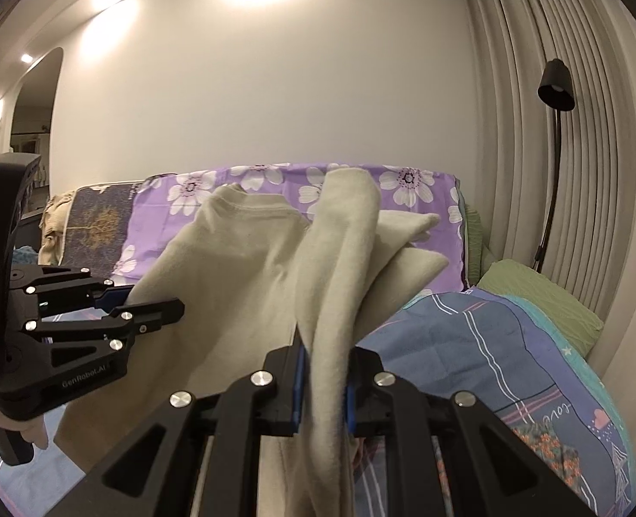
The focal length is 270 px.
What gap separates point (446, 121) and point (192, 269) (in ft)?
4.228

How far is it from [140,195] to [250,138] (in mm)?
590

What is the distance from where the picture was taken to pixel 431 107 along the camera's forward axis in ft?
3.330

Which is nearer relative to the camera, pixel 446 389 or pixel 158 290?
pixel 158 290

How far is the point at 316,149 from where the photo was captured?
1068mm

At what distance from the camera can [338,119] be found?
40.93 inches

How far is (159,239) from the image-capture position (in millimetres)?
960

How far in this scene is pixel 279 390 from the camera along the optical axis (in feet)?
0.257

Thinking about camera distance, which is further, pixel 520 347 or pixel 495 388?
pixel 520 347

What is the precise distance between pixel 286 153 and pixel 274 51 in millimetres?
541

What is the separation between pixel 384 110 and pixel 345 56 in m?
0.332

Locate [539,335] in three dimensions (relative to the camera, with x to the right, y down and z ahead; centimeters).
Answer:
(52.9, 18.3, 44.4)

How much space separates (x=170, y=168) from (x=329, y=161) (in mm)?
760

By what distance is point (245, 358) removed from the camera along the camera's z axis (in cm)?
17.6

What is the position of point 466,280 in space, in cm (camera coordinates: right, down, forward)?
(58.2, 8.6, 92.0)

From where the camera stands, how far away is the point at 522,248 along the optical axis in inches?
33.84

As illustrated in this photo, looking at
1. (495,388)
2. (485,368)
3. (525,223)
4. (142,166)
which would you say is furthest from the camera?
(142,166)

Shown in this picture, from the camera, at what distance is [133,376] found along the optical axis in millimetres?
135

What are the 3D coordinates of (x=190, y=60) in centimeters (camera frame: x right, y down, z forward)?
(-65.3, -101.1, 94.3)

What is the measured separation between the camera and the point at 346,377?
8.8 cm

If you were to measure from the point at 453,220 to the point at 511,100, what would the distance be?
0.642 m

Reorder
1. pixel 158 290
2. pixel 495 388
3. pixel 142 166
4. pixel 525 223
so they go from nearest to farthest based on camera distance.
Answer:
pixel 158 290, pixel 495 388, pixel 525 223, pixel 142 166

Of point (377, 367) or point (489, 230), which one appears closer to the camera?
point (377, 367)
